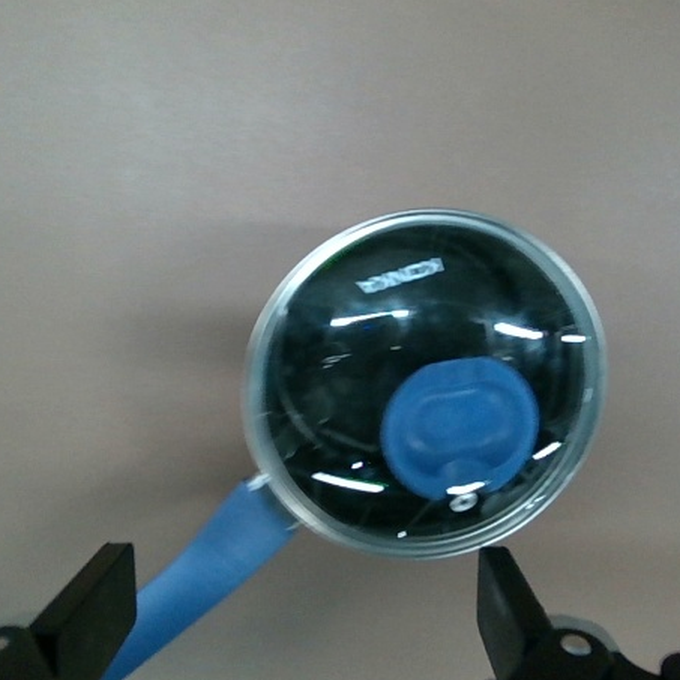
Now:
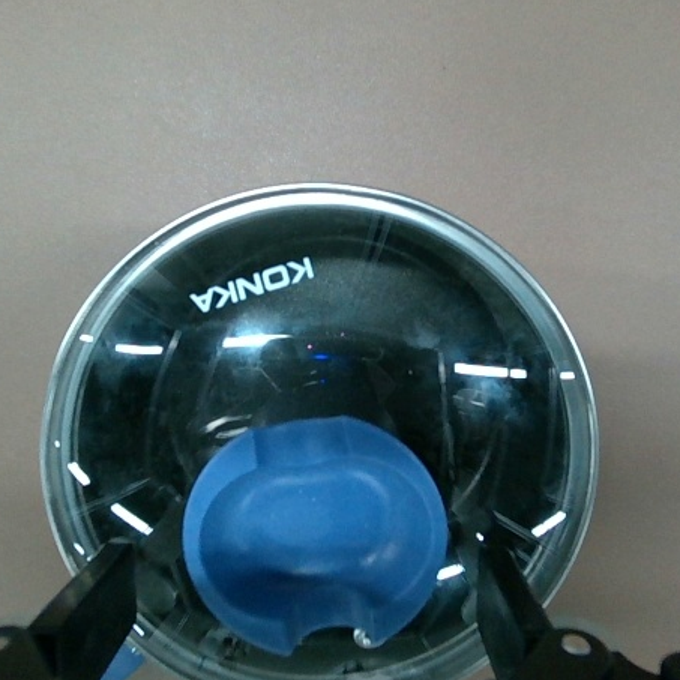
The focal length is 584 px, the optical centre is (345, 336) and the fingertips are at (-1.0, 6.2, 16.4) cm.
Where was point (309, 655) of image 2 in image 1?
[425, 520]
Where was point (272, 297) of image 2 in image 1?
[412, 284]
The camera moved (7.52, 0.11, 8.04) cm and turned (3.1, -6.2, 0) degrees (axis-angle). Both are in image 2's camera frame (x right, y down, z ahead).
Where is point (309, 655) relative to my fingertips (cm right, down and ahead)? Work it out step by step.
Match in image 1: (425, 520)
Lens distortion: small
With the camera's turn undone = (425, 520) rotated by (-3.1, 6.2, 0) degrees = (493, 560)
Shift in x = 493 - 309 = 184 px
Pixels from centre = 493 - 345 = 148 px
Depth = (focal length * move right - pixels from centre * move ahead) / shift = (584 * 7.52 - 148 * 8.04) / 184 = (4391.68 - 1189.92) / 184 = 3201.76 / 184 = 17.4 cm
Right of the camera = (x - centre x) * depth / focal length = (309 - 345) * 17.4 / 584 = -1.1 cm
Down from the camera = (y - centre y) * depth / focal length = (655 - 336) * 17.4 / 584 = 9.5 cm
Offset = (right, down, depth) - fingertips = (-1.1, 9.5, 17.4) - (-1.0, 6.2, 16.4) = (-0.1, 3.3, 1.0) cm
If I closed now, would that point be between the fingertips? no
